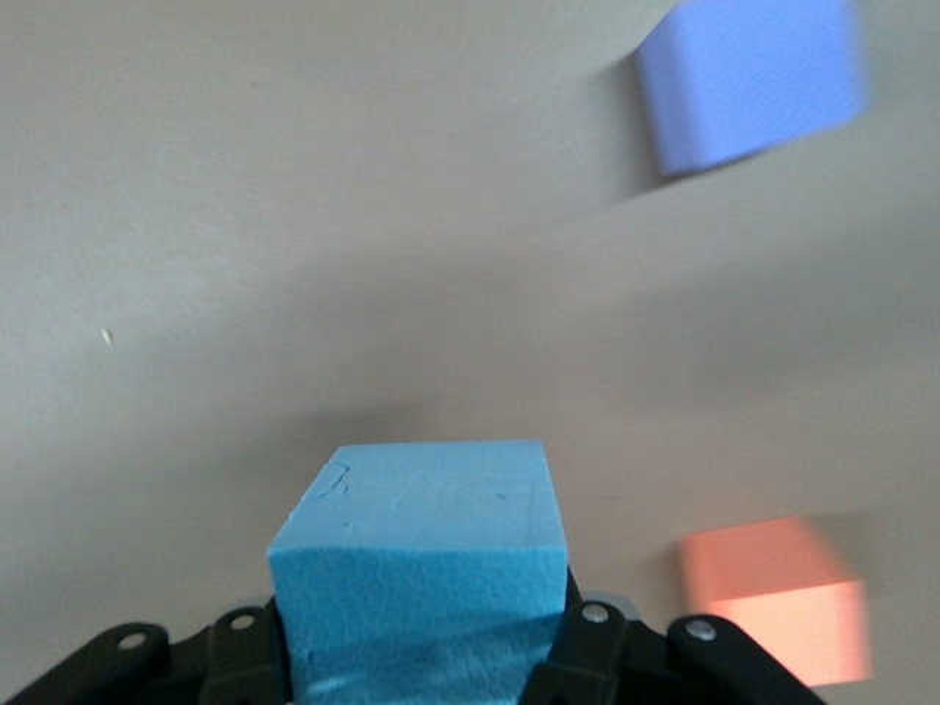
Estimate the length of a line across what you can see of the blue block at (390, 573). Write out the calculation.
Actual size ≈ 5.9 cm
Edges: (274, 576), (566, 570)
Apparent size = √((566 − 274)² + (576 − 570)²) = 292 px
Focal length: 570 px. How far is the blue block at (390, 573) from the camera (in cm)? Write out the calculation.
Distance from the camera = focal length × actual size / apparent size = 570 × 5.9 / 292 = 11.5 cm
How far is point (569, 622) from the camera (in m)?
0.112
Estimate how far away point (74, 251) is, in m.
0.308
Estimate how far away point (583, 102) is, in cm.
27.2
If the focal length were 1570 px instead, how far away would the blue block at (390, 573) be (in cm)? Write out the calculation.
Distance from the camera = focal length × actual size / apparent size = 1570 × 5.9 / 292 = 31.7 cm
